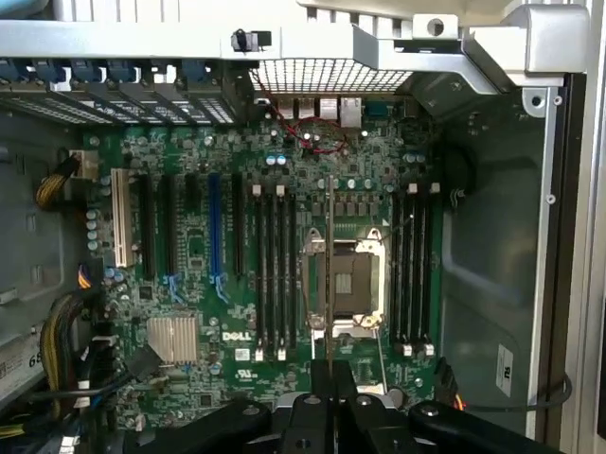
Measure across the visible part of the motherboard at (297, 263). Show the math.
True size ~ 31.1 cm
Edges: (104, 278), (440, 252)
Size in the image = sqrt((440 - 104)**2 + (278 - 252)**2) = 337 px
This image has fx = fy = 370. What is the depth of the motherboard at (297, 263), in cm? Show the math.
Depth = focal length * true size / size in the image = 370 * 31.1 / 337 = 34.1 cm
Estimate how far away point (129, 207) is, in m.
0.334
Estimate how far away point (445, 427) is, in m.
0.092
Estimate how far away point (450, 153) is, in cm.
32.8
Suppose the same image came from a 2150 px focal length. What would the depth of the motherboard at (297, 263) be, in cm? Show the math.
Depth = focal length * true size / size in the image = 2150 * 31.1 / 337 = 198.4 cm
